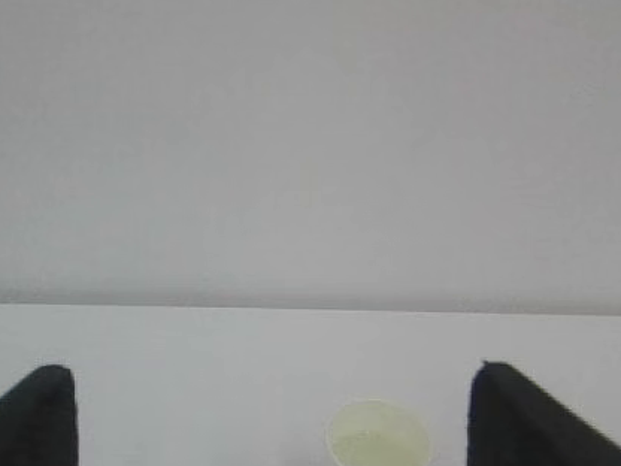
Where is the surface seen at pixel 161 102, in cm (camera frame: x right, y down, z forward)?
(-11.9, -10.5, 58.1)

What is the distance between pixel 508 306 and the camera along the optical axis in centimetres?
73.9

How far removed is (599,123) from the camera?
0.63 m

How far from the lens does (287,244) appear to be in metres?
0.67

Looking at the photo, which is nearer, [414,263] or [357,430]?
[357,430]

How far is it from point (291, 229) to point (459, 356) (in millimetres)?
184

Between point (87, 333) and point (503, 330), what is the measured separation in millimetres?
378

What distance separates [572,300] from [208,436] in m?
0.39

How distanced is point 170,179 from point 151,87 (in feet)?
0.28

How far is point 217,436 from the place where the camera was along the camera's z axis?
536mm

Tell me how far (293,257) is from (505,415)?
576mm

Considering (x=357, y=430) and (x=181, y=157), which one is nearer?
(x=357, y=430)

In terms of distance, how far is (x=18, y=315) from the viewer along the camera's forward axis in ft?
2.10

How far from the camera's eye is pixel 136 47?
21.72 inches

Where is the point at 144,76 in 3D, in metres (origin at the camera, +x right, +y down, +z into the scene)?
(-0.130, -0.122, 0.567)

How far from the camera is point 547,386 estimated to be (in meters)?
0.63

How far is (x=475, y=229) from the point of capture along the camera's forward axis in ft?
2.24

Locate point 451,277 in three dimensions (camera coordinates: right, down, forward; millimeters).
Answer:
(134, 42, 711)

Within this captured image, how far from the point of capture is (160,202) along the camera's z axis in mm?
632

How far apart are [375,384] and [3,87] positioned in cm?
37.9
